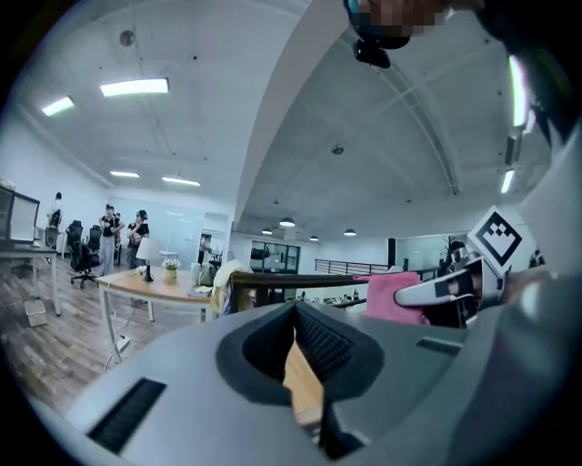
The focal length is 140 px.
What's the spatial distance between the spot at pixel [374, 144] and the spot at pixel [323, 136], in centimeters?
109.3 cm
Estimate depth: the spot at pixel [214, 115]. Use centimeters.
209.2 cm
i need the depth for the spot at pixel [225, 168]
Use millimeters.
3979 mm
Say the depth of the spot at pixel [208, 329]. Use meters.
0.063 m
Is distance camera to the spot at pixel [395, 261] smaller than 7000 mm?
yes
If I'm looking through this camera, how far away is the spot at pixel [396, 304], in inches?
6.1 in
